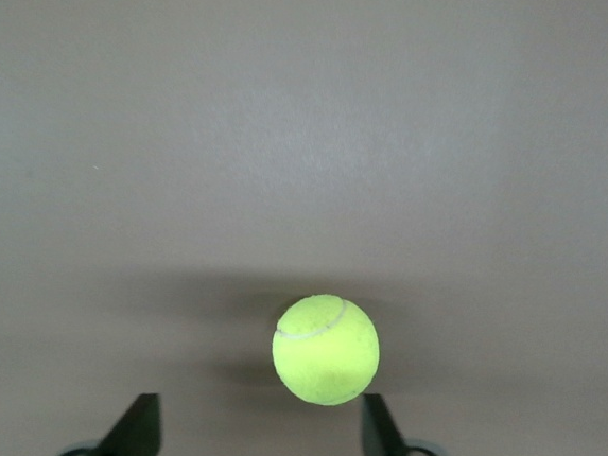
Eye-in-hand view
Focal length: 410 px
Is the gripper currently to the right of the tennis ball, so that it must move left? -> Nope.
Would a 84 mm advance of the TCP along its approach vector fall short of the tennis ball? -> Nope.
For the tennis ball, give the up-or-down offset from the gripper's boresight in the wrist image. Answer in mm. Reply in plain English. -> Should be 7 mm up.
